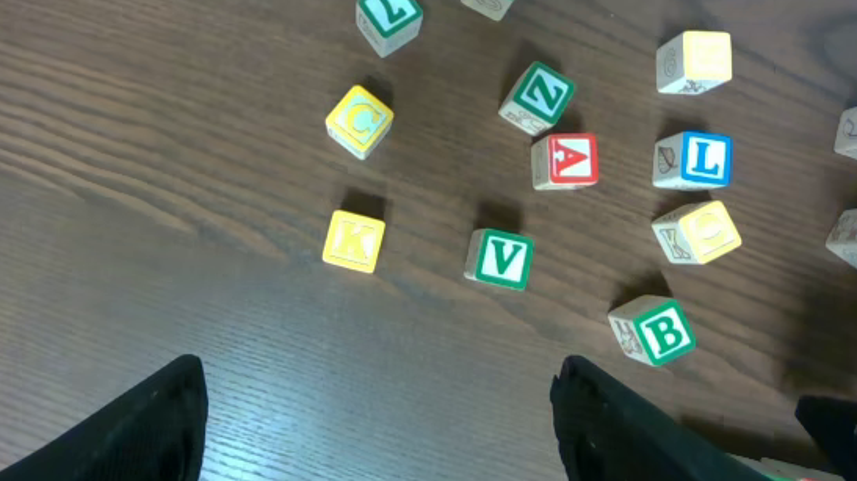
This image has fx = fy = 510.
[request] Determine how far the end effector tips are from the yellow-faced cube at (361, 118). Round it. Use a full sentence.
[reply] The straight-line distance between the gripper tips and the yellow-faced cube at (361, 118) is 22 centimetres.
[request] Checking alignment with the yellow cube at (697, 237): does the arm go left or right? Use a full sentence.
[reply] With respect to the fingers, the yellow cube at (697, 237) is located on the right.
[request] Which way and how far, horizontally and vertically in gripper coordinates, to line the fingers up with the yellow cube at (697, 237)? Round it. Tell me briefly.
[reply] Go 19 centimetres right and 7 centimetres down.
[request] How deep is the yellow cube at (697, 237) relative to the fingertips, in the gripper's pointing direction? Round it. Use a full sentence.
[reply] Moving straight along its axis, the tool tip reaches the level of the yellow cube at (697, 237) after 19 centimetres.
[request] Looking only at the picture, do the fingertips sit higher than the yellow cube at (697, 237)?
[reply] No.
